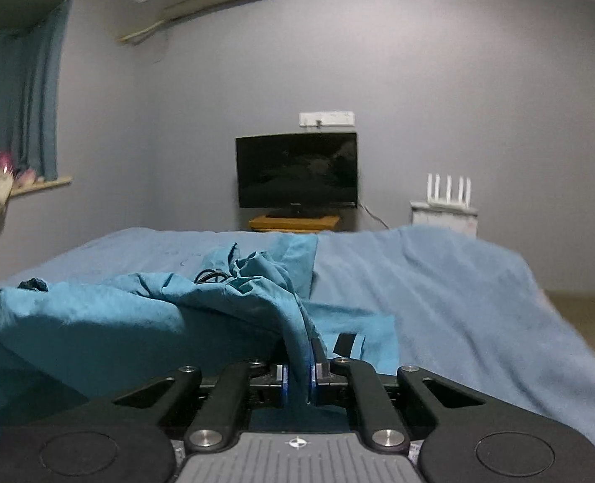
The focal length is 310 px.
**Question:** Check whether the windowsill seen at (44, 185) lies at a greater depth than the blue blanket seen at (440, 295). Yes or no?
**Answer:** yes

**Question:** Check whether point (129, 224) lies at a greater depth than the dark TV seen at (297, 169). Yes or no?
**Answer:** yes

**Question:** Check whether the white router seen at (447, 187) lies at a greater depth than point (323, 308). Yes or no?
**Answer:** yes

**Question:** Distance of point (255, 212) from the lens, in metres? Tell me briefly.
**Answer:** In camera coordinates, point (255, 212) has a depth of 2.355 m.

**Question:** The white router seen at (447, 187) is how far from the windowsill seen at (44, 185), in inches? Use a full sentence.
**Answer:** The direct distance between the windowsill seen at (44, 185) and the white router seen at (447, 187) works out to 108.4 in.

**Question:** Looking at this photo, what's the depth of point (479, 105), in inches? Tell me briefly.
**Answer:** The camera sees point (479, 105) at a depth of 68.8 in.

